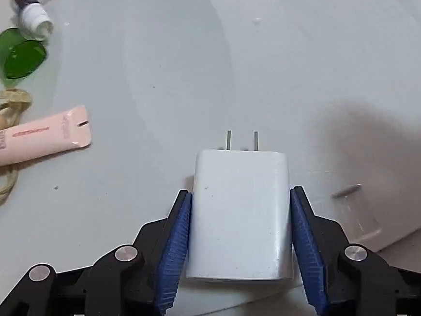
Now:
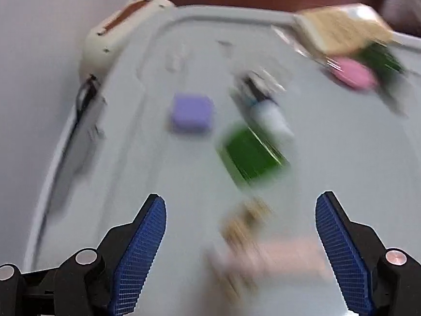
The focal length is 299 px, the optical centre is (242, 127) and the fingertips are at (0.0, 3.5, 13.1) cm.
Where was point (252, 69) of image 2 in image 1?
out of view
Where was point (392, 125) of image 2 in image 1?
out of view
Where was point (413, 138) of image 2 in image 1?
out of view
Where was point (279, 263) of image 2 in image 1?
[24, 141]
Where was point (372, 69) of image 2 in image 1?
out of view
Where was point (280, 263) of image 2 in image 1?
[26, 141]
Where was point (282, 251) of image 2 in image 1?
[31, 130]
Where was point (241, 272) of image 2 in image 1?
out of view
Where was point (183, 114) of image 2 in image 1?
out of view
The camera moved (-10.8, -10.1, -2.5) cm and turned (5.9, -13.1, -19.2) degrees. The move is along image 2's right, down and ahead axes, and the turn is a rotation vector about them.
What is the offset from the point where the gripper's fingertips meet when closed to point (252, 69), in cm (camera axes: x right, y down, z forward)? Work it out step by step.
Same point in image 1: out of view, so can't triangulate
Depth ≈ 29.2 cm
Right of the camera = (x - centre x) · depth / focal length = (252 - 242) · 29.2 / 299 = 1.0 cm
Down from the camera = (y - centre y) · depth / focal length = (69 - 127) · 29.2 / 299 = -5.7 cm
Offset = (right, down, depth) - fingertips = (1.0, -5.7, 29.2) - (0.0, 3.5, 13.1) = (1.0, -9.2, 16.1) cm
Between the fingers? no
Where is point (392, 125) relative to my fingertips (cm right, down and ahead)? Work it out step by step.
Same point in image 1: out of view, so can't triangulate
Depth ≈ 26.5 cm
Right of the camera ≈ 14.6 cm
Down from the camera ≈ -0.3 cm
Offset = (right, down, depth) - fingertips = (14.6, -0.3, 26.5) - (0.0, 3.5, 13.1) = (14.6, -3.8, 13.4) cm
Between the fingers? no
